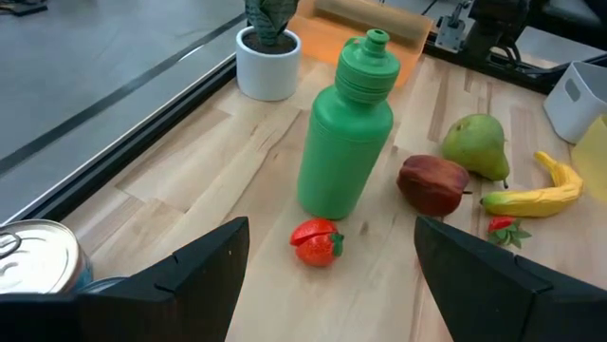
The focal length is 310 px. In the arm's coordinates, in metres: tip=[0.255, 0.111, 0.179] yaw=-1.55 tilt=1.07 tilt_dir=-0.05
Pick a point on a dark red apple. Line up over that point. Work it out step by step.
Dark red apple: at (433, 185)
Spot straight below the gripper: below the picture
Offset right in the picture ≈ 0.148 m
Offset up in the picture ≈ 0.153 m
Picture right, in the arm's axes = (cos(yaw), sin(yaw)) = (cos(-1.55), sin(-1.55)) = (0.021, -1.000)
Picture up, in the arm's axes = (-sin(yaw), cos(yaw)) = (1.000, 0.021)
Move = offset right × picture right + offset up × picture up = 0.148 × (0.021, -1.000) + 0.153 × (1.000, 0.021) = (0.156, -0.145) m
Goal = tip + move = (0.255, 0.111) + (0.156, -0.145) = (0.411, -0.034) m
Length of the move = √(0.156² + (-0.145)²) = 0.213 m
Already lined up (within 0.02 m)? 0.213 ≥ 0.02, so no
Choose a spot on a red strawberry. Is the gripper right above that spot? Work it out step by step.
Red strawberry: at (316, 241)
Spot straight below the gripper: below the picture
Offset right in the picture ≈ 0.019 m
Offset up in the picture ≈ 0.083 m
Picture right, in the arm's axes = (cos(yaw), sin(yaw)) = (cos(-1.55), sin(-1.55)) = (0.021, -1.000)
Picture up, in the arm's axes = (-sin(yaw), cos(yaw)) = (1.000, 0.021)
Move = offset right × picture right + offset up × picture up = 0.019 × (0.021, -1.000) + 0.083 × (1.000, 0.021) = (0.083, -0.017) m
Goal = tip + move = (0.255, 0.111) + (0.083, -0.017) = (0.338, 0.094) m
Length of the move = √(0.083² + (-0.017)²) = 0.085 m
Lined up (within 0.02 m)? 0.085 ≥ 0.02, so no
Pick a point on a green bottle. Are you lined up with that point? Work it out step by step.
Green bottle: at (346, 133)
Spot straight below the gripper: below the picture
Offset right in the picture ≈ 0.031 m
Offset up in the picture ≈ 0.130 m
Picture right, in the arm's axes = (cos(yaw), sin(yaw)) = (cos(-1.55), sin(-1.55)) = (0.021, -1.000)
Picture up, in the arm's axes = (-sin(yaw), cos(yaw)) = (1.000, 0.021)
Move = offset right × picture right + offset up × picture up = 0.031 × (0.021, -1.000) + 0.130 × (1.000, 0.021) = (0.131, -0.028) m
Goal = tip + move = (0.255, 0.111) + (0.131, -0.028) = (0.386, 0.083) m
Length of the move = √(0.131² + (-0.028)²) = 0.134 m
Lined up (within 0.02 m)? 0.134 ≥ 0.02, so no
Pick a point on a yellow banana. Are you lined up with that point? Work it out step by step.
Yellow banana: at (537, 193)
Spot straight below the gripper: below the picture
Offset right in the picture ≈ 0.298 m
Offset up in the picture ≈ 0.172 m
Picture right, in the arm's axes = (cos(yaw), sin(yaw)) = (cos(-1.55), sin(-1.55)) = (0.021, -1.000)
Picture up, in the arm's axes = (-sin(yaw), cos(yaw)) = (1.000, 0.021)
Move = offset right × picture right + offset up × picture up = 0.298 × (0.021, -1.000) + 0.172 × (1.000, 0.021) = (0.178, -0.294) m
Goal = tip + move = (0.255, 0.111) + (0.178, -0.294) = (0.433, -0.183) m
Length of the move = √(0.178² + (-0.294)²) = 0.344 m
Lined up (within 0.02 m)? 0.344 ≥ 0.02, so no
